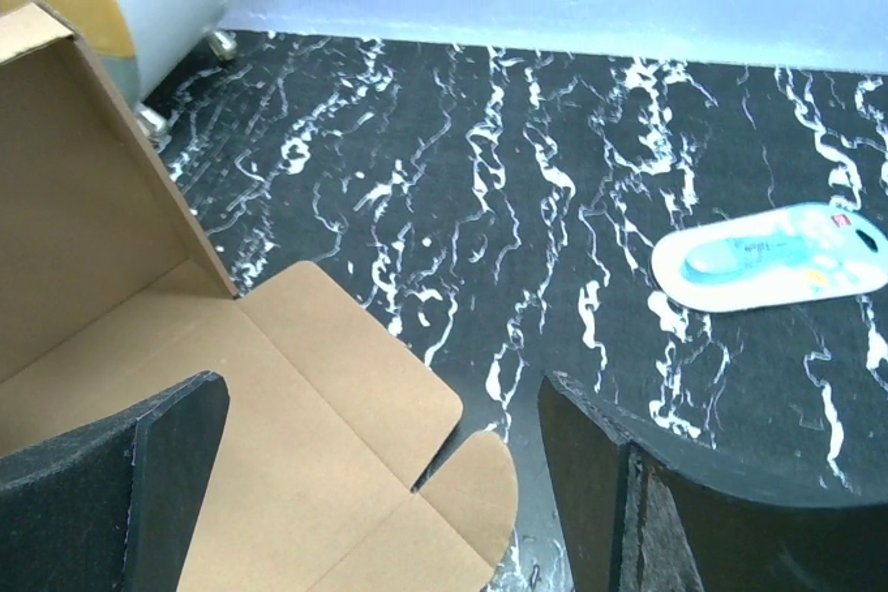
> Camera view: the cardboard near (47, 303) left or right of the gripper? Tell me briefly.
Left, I think.
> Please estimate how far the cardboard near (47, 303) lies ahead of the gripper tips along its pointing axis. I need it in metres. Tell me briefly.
0.155 m from the fingertips.
